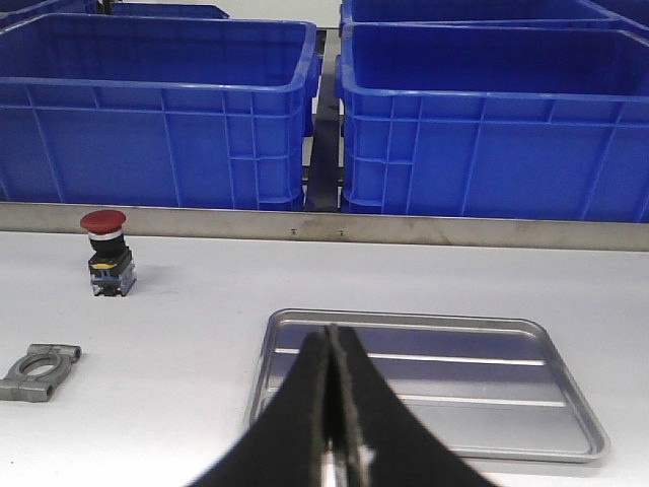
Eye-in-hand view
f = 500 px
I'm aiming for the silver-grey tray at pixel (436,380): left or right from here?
right
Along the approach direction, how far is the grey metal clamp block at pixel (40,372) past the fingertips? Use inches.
8.6
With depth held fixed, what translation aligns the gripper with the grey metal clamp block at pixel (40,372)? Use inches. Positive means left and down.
(8.5, 6.4)
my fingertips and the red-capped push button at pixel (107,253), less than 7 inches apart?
No
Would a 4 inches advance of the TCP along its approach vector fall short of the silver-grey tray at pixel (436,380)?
Yes
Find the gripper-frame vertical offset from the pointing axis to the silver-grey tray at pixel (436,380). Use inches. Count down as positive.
6.7
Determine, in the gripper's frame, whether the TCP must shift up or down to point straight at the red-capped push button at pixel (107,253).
down
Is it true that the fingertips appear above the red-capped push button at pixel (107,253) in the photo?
No
